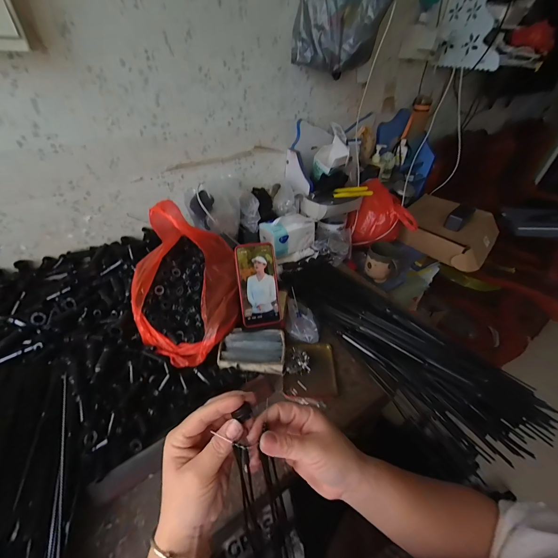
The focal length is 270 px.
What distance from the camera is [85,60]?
50.5 centimetres

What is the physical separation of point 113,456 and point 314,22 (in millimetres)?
958

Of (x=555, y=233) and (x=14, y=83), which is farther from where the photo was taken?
(x=555, y=233)

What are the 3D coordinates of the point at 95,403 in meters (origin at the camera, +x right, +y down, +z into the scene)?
(-0.288, 0.195, 0.422)

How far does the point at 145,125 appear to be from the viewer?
0.62m

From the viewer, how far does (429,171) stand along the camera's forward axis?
1.24 meters

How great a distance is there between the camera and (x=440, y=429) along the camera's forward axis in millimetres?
461

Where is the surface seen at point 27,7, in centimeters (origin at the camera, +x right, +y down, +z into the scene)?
(-40.5, -43.6, 43.3)

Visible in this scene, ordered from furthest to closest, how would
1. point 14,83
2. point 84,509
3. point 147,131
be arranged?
point 147,131, point 14,83, point 84,509

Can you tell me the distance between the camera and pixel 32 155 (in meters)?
0.54

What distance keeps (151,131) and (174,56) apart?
0.16 meters

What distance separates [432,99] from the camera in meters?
1.06

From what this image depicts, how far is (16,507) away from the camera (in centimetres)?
32.5

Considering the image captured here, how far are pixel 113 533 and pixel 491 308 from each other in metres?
1.43

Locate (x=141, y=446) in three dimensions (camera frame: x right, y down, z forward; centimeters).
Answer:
(-20.7, 25.2, 40.6)

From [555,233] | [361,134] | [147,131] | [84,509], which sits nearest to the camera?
[84,509]

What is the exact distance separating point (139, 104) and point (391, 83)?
935 millimetres

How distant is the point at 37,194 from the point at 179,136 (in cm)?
33.3

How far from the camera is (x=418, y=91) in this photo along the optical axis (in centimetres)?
109.8

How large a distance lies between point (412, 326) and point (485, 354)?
1141 millimetres

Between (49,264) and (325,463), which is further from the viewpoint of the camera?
(49,264)

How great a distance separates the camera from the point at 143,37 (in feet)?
1.76

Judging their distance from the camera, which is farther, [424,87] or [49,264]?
[424,87]
